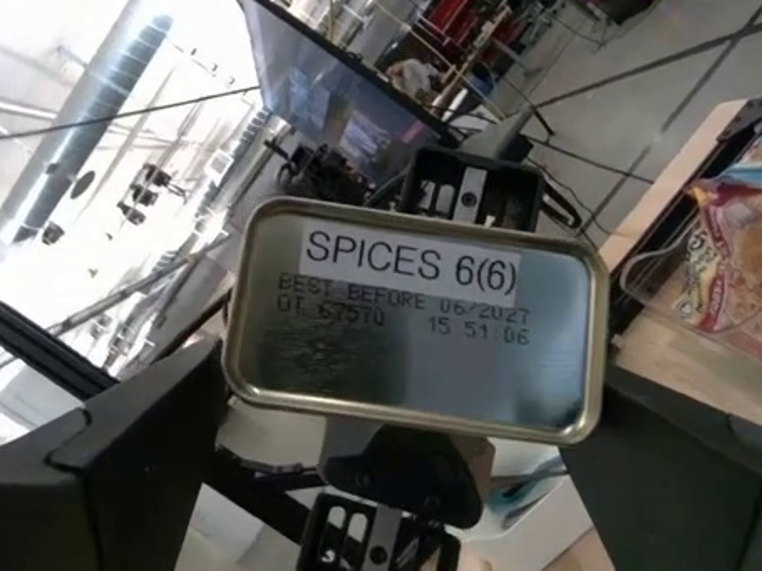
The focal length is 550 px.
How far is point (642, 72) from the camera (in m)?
3.475
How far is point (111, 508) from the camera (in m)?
0.063
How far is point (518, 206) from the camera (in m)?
0.238
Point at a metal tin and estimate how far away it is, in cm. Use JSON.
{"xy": [466, 380], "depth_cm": 7.7}
